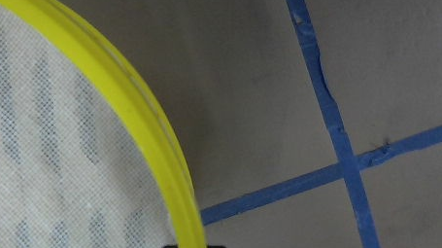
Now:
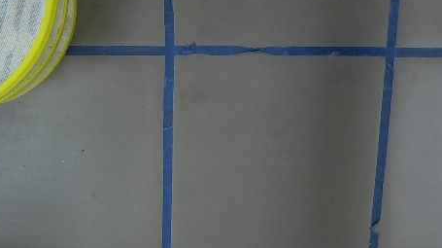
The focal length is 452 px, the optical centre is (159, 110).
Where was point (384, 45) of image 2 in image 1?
out of view
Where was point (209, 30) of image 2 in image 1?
[405, 110]
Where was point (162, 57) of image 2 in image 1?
[340, 182]
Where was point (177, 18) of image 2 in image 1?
[345, 110]
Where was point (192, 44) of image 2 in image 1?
[384, 142]
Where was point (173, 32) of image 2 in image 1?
[345, 135]
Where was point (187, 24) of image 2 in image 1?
[364, 114]
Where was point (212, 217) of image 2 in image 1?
out of view
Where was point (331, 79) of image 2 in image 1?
out of view
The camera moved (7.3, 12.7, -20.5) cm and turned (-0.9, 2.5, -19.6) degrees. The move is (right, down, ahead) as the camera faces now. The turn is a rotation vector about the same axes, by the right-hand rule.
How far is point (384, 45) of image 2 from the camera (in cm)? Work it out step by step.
Same point in image 1: out of view, so can't triangulate
Estimated depth ≈ 47.9 cm
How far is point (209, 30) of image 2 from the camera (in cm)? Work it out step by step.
Same point in image 1: (405, 110)
Lens distortion: small
Corrected for the turn = (405, 110) rotated by (0.9, -2.5, 19.6) degrees = (367, 180)
Disparity in x = 367 - 209 = 158 px
Pixels from centre = 367 - 159 = 208 px
Depth = (focal length × move right - pixels from centre × move ahead) / disparity = (452 × 7.3 - 208 × (-20.5)) / 158 = (3299.6 - (-4264)) / 158 = 7563.6 / 158 = 47.9 cm
